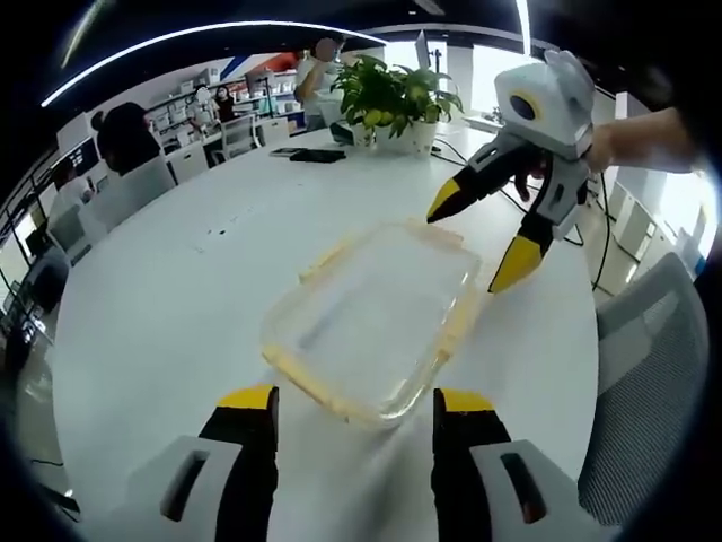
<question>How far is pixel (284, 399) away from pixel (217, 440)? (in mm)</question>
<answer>About 130 mm.</answer>
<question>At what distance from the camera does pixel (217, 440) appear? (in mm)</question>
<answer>About 53 mm.</answer>
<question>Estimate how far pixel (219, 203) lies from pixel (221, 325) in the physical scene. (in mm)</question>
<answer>About 357 mm.</answer>
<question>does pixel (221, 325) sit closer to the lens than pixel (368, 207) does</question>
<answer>Yes.</answer>
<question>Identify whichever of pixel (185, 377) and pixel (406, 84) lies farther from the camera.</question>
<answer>Pixel (406, 84).</answer>
